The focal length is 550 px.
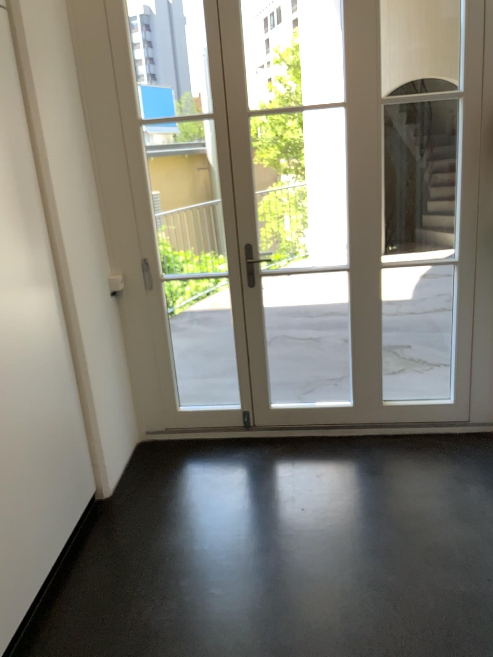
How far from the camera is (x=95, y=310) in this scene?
2627 mm

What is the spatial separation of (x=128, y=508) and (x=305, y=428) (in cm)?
106

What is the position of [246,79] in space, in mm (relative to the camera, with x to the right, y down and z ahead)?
(5, -1150, 2621)

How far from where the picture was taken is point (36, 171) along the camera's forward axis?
85.5 inches

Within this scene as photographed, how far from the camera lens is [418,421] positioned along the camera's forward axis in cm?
302

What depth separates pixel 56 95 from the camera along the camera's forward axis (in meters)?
2.29

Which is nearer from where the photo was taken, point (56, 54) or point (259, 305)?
point (56, 54)

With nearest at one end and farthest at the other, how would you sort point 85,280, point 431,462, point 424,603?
point 424,603, point 85,280, point 431,462

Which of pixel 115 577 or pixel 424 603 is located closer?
pixel 424 603

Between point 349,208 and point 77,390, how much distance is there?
5.10 ft

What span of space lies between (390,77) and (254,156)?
725 millimetres

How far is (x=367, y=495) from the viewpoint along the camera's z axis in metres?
2.55

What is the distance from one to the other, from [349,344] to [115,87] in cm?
174

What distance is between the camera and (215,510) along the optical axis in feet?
8.30

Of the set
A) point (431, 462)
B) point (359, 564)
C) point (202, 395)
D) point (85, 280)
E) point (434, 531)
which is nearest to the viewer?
point (359, 564)

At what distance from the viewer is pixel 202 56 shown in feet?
8.55

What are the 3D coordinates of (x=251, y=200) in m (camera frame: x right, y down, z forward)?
(0.03, -0.61, 2.77)

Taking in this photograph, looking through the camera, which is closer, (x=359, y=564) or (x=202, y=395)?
(x=359, y=564)

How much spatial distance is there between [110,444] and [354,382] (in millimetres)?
1311

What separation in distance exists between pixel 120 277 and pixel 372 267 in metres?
1.32

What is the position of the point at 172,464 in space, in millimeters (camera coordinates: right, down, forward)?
(-391, 764, 2941)

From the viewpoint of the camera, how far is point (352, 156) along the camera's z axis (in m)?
2.65

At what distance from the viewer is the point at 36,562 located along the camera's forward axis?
2039mm
